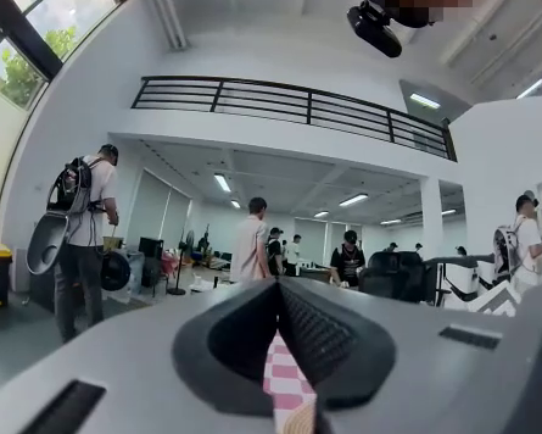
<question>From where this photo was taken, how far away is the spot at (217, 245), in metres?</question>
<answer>About 6.171 metres</answer>
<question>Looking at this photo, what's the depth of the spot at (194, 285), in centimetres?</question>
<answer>About 214.9 centimetres</answer>
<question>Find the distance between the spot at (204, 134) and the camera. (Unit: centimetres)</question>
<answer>About 228.4 centimetres</answer>
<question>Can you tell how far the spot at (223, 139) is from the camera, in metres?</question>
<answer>About 2.291 metres</answer>
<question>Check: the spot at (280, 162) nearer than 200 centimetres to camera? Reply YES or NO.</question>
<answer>NO</answer>
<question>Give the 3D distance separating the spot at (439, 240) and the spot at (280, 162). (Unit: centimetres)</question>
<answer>About 303.7 centimetres</answer>
